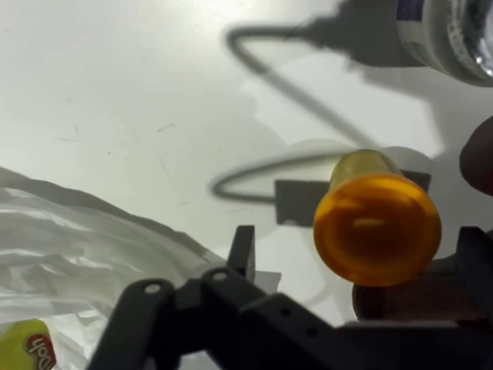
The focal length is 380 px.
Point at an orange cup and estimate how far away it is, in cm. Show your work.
Position in the image: (377, 231)
Opposite edges: (330, 269), (413, 182)
Size in the image = √((413 − 330)² + (269 − 182)²) = 120 px
True size ≈ 5.1 cm
Depth = focal length × true size ÷ size in the image = 380 × 5.1 ÷ 120 = 16.1 cm
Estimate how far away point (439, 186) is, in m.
0.20
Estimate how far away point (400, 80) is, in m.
0.18
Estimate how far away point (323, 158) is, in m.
0.20
